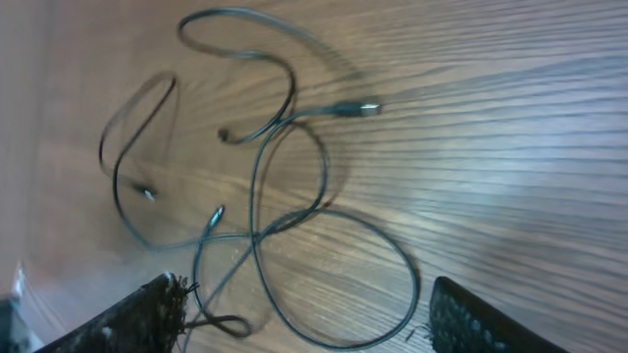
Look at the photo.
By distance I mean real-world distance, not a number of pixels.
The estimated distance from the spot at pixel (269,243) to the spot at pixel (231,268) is seven centimetres.
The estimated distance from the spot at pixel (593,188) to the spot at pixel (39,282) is ninety-six centimetres.
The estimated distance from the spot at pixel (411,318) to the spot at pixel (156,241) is thirty-seven centimetres.
